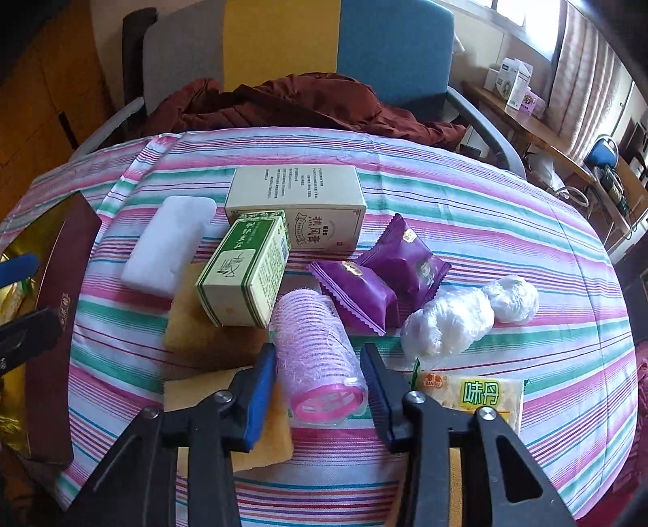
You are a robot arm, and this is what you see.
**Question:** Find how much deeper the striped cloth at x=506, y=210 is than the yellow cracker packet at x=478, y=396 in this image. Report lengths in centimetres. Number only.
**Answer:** 12.3

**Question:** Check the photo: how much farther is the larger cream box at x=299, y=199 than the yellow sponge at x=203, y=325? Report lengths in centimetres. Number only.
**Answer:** 2.8

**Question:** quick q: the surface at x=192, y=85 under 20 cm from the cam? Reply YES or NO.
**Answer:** NO

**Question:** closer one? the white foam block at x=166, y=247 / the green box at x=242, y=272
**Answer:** green box

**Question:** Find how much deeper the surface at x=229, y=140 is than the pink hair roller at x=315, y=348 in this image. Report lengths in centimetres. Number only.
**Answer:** 18.2

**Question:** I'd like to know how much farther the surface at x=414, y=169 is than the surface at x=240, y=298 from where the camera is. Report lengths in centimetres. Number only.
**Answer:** 15.7

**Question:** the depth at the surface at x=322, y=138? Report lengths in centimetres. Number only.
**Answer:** 29.0

